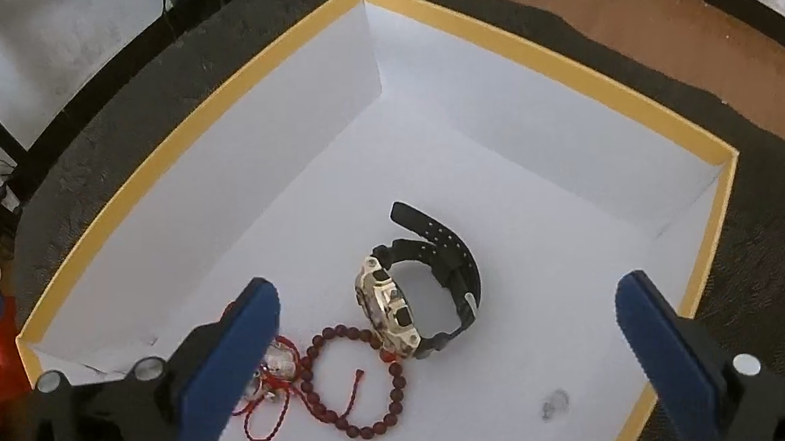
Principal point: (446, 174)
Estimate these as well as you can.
Tell me the x, y and z of the watch as seen from the camera, in cm, with x forward, y left, z up. Answer: (23.3, 0.5, -4.9)
